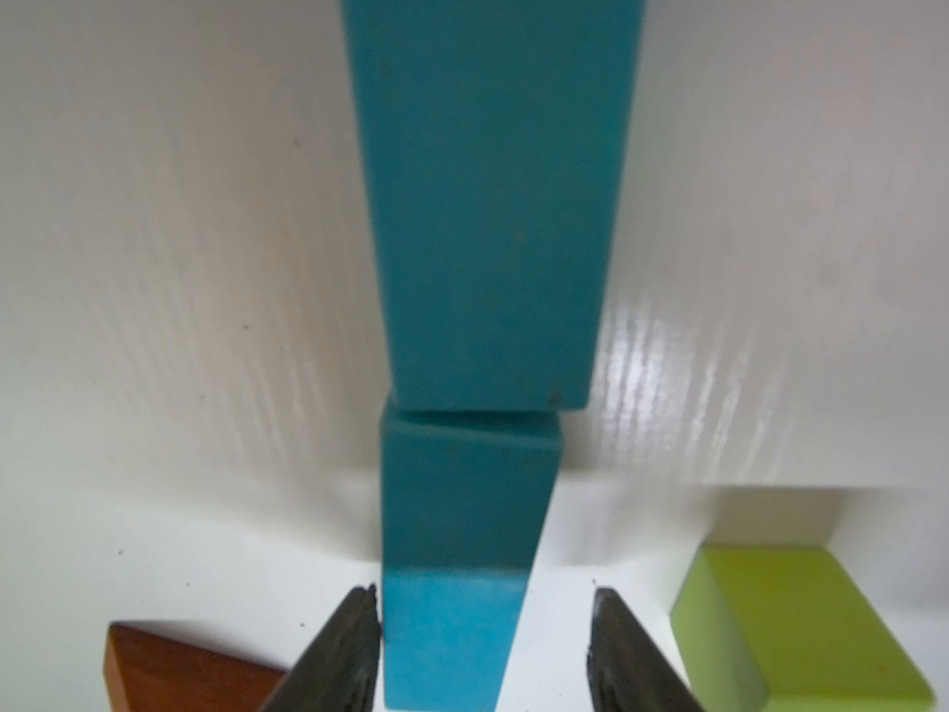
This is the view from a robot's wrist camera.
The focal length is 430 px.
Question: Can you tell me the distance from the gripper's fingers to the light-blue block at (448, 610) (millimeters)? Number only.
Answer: 15

